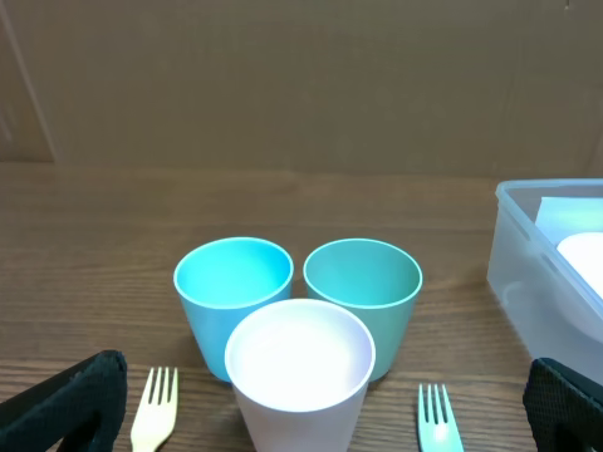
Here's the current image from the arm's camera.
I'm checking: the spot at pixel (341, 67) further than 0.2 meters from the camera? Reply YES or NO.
YES
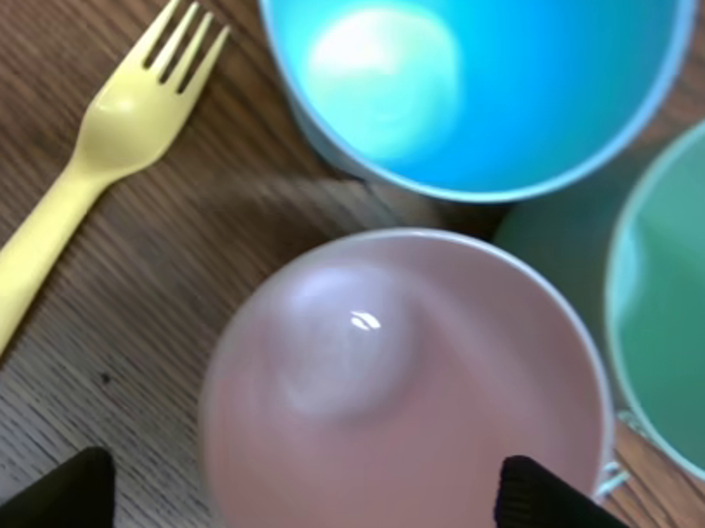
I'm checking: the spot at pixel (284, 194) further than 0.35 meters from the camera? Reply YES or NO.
NO
